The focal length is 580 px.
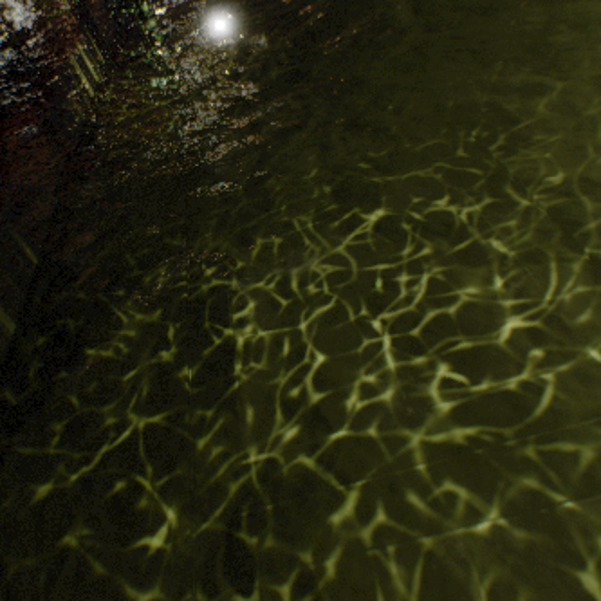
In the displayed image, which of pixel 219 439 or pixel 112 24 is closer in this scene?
pixel 219 439

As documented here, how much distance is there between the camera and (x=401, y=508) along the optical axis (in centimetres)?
594

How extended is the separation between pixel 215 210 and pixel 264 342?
3.49m

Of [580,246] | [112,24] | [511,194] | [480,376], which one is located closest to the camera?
[480,376]

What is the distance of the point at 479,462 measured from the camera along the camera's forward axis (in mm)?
6036

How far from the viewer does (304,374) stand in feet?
24.7

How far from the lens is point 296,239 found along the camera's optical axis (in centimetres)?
932

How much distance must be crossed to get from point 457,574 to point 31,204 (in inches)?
324

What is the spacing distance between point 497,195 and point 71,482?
667 centimetres

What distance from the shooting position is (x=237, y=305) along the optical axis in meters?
8.62

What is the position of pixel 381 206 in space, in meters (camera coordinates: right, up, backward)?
(1.21, 1.51, -9.23)

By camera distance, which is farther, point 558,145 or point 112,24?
point 112,24

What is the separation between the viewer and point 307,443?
6723mm

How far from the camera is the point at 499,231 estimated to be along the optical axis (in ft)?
26.5

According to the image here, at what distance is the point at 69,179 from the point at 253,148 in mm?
3942

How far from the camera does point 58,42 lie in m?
13.2

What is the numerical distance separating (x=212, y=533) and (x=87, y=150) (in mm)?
9408

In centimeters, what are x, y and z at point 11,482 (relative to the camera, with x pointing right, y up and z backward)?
(-333, -207, -655)

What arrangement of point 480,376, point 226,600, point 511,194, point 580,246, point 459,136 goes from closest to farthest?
1. point 226,600
2. point 480,376
3. point 580,246
4. point 511,194
5. point 459,136

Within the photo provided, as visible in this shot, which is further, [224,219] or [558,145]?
[224,219]

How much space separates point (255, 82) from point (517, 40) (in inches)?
234

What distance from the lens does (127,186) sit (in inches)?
450

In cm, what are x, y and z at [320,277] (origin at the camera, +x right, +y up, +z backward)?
(24, 39, -866)
